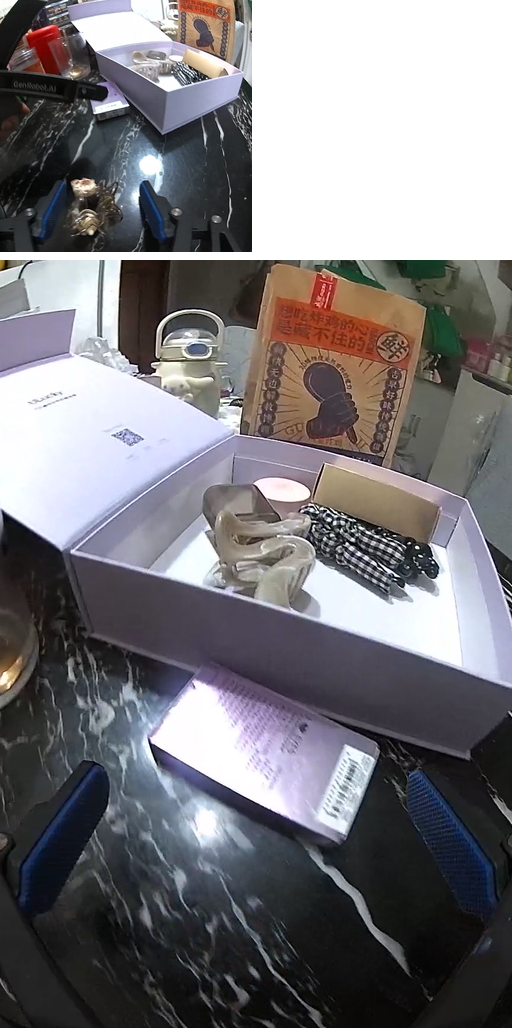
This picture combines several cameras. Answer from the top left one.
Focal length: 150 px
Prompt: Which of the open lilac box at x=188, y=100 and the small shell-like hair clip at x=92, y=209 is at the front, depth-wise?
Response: The small shell-like hair clip is closer to the camera.

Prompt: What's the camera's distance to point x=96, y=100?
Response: Estimated at 15.3 cm.

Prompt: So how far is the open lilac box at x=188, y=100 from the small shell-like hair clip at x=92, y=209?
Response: They're about 15.4 cm apart.

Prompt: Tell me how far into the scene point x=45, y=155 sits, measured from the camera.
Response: Approximately 16.6 cm.

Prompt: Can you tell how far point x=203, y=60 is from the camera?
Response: The depth is 24.6 cm.

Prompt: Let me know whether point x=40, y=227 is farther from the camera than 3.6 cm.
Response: Yes.

